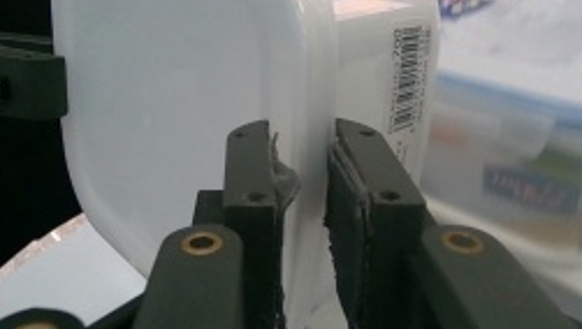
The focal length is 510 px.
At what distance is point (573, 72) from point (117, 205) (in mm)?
164

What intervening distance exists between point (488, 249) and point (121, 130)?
0.137m

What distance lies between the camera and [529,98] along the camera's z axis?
0.505ft

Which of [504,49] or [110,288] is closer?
[504,49]

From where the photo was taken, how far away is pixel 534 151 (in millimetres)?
158

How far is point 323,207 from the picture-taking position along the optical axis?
4.35 inches

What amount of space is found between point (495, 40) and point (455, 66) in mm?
23

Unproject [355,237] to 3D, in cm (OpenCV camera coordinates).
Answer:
(1.0, 1.1, 8.2)

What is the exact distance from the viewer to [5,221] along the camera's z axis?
1.211 metres

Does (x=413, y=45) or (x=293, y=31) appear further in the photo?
(x=413, y=45)

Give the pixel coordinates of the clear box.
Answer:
(578, 89)

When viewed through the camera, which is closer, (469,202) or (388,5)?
(388,5)

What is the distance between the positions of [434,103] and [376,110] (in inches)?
2.13

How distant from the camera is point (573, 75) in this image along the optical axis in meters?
0.159

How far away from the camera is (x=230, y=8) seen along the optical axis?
0.353 ft

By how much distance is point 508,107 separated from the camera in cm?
15.7

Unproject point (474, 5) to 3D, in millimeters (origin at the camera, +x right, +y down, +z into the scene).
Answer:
(75, -65, 208)

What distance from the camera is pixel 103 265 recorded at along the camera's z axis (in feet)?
1.708
